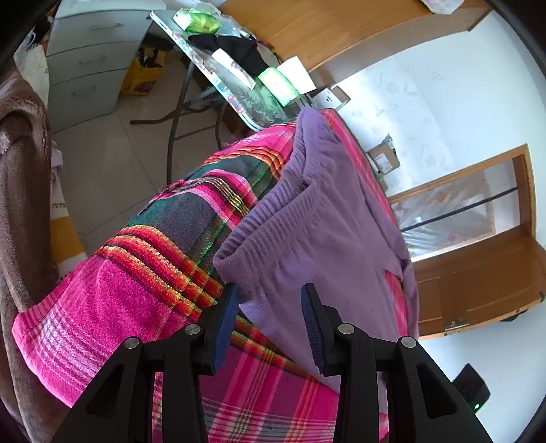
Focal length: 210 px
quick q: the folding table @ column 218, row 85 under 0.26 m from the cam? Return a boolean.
False
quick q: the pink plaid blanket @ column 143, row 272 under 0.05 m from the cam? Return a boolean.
False
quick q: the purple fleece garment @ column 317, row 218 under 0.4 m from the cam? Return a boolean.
True
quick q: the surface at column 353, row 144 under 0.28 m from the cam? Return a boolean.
False
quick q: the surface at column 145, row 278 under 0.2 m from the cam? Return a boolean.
True
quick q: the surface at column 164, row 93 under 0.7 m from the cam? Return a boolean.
False
